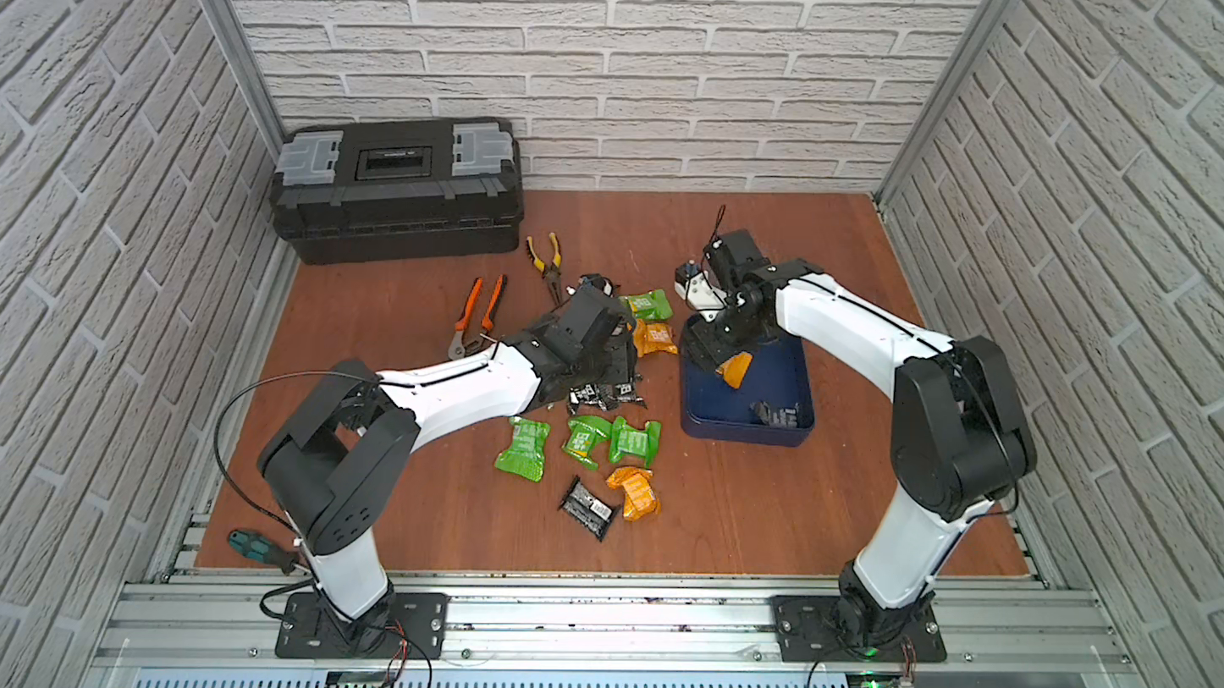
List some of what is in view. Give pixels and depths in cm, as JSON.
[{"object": "orange cookie packet", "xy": [639, 498], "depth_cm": 84.3}, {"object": "black flat snack packet", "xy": [586, 508], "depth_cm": 83.3}, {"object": "black plastic toolbox", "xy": [380, 189], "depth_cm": 99.4}, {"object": "yellow handled pliers", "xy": [558, 255], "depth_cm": 111.6}, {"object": "black checkered packet in box", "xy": [785, 417], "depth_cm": 91.1}, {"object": "green handled screwdriver", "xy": [238, 540], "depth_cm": 79.3}]
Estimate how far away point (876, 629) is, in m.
0.657
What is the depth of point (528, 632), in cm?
76.6
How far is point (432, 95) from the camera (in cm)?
109.9
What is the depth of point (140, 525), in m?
0.810
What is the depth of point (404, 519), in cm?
84.0
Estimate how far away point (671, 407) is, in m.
0.952
